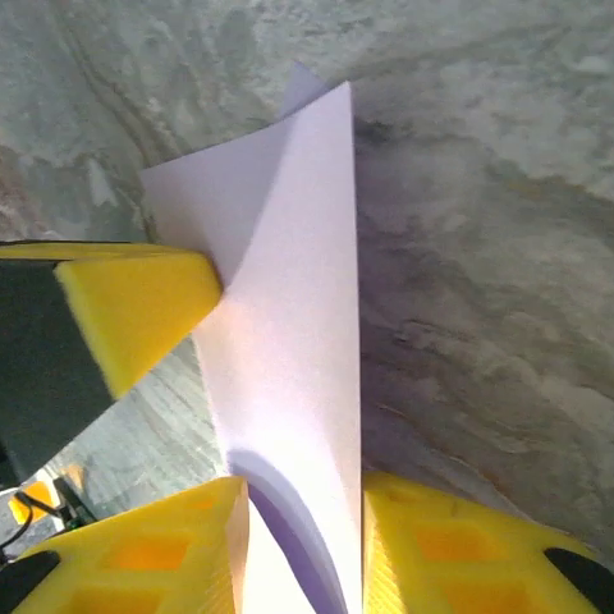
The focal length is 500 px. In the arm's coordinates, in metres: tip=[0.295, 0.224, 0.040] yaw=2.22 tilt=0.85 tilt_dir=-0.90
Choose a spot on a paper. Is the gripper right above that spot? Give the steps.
Paper: pixel (261, 201)
Where the gripper would land: (391, 432)
Gap right in the image ≈ -0.038 m
Gap up in the image ≈ 0.045 m
Image right, in the arm's axes = (cos(yaw), sin(yaw)) = (cos(2.22), sin(2.22)) = (-0.605, 0.797)
Image up, in the arm's axes = (-sin(yaw), cos(yaw)) = (-0.797, -0.605)
Move = gap right × image right + gap up × image up = -0.038 × (-0.605, 0.797) + 0.045 × (-0.797, -0.605) = (-0.013, -0.058) m
Goal = tip + move = (0.295, 0.224) + (-0.013, -0.058) = (0.282, 0.166) m
Length of the move = √((-0.013)² + (-0.058)²) = 0.059 m
Lined up (within 0.02 m)? 0.059 ≥ 0.02, so no
